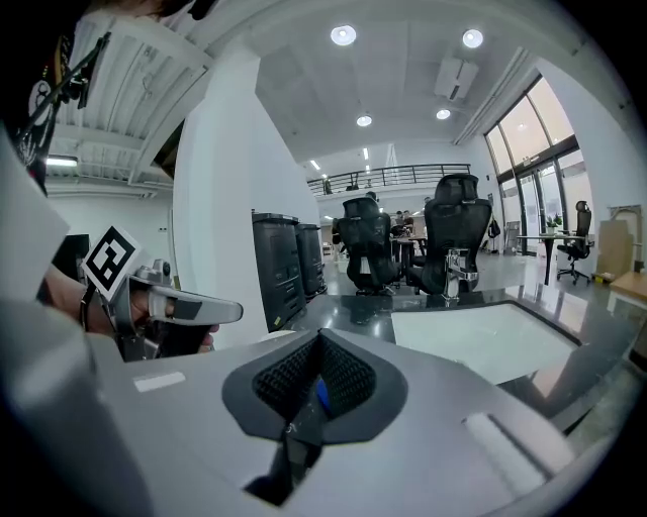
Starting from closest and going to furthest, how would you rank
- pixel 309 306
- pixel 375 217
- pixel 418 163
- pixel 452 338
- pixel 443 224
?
pixel 452 338, pixel 309 306, pixel 443 224, pixel 375 217, pixel 418 163

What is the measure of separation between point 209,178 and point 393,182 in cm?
634.6

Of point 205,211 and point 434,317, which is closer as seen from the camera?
point 434,317

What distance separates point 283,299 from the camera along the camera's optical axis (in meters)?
1.180

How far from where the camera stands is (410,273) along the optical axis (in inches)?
44.68

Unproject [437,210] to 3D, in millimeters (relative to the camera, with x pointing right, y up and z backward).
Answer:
(681, 273, -769)

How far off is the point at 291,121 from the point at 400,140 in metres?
4.139

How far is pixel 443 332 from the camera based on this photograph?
10.98 inches

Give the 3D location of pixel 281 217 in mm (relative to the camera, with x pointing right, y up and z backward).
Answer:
(-324, 301, -1146)

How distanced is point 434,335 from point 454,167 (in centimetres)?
707.7

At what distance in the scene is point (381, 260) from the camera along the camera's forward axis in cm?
131.5

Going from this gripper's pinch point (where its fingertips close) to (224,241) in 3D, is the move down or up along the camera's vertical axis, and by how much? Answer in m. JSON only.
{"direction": "up", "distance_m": 0.115}

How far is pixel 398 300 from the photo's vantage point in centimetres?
48.7

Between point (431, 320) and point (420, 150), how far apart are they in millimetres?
7029

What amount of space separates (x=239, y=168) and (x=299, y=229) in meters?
1.076

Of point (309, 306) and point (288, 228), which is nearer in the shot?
point (309, 306)

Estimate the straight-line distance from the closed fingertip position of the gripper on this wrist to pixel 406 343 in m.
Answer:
0.281

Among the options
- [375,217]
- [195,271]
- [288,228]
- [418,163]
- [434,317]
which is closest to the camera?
[434,317]

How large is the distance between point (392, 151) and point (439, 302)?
6.878m

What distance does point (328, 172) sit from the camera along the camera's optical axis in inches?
241.60

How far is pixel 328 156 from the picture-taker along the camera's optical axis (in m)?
5.614

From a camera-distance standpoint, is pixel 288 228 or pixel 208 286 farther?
pixel 288 228

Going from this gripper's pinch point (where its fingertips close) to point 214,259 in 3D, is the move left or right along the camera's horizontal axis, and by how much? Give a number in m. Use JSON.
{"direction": "left", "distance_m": 0.433}

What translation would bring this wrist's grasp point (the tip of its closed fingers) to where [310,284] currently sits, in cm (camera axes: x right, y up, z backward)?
(-13.9, -28.1, -168.0)

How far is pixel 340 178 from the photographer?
19.246 feet

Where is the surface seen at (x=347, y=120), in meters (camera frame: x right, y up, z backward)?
(0.799, 4.507, -4.052)

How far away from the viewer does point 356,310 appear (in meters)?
0.451
